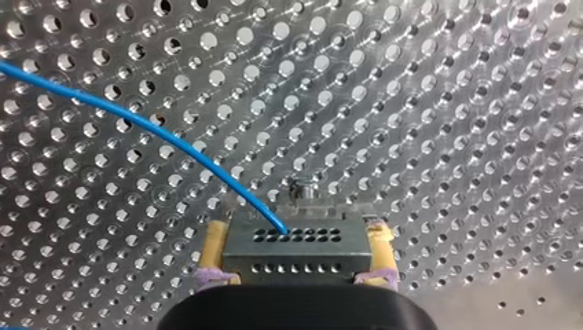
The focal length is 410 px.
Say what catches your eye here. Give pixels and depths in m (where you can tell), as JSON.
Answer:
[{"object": "connector", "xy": [294, 260]}, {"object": "table", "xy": [446, 103], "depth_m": 0.244}, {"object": "blue cable", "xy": [138, 120]}]

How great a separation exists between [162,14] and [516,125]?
0.700 feet

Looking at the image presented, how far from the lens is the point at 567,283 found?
0.31m

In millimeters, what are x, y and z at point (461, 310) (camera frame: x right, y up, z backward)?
(127, -101, -315)

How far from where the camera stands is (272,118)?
245mm

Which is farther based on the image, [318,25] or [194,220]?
[194,220]

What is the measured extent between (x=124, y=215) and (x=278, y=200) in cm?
10.3

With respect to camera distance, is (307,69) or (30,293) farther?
(30,293)

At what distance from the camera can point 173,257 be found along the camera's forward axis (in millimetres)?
291

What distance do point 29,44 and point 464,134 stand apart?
0.822 ft

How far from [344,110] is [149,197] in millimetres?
135

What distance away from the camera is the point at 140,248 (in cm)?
28.4

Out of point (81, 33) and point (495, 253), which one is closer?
point (81, 33)

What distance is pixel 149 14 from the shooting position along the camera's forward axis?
0.716ft

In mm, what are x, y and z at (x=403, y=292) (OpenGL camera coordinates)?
(81, -85, -305)

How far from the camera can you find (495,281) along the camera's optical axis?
30.3 centimetres

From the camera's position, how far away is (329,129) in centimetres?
25.1

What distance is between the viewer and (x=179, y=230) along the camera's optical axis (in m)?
0.28
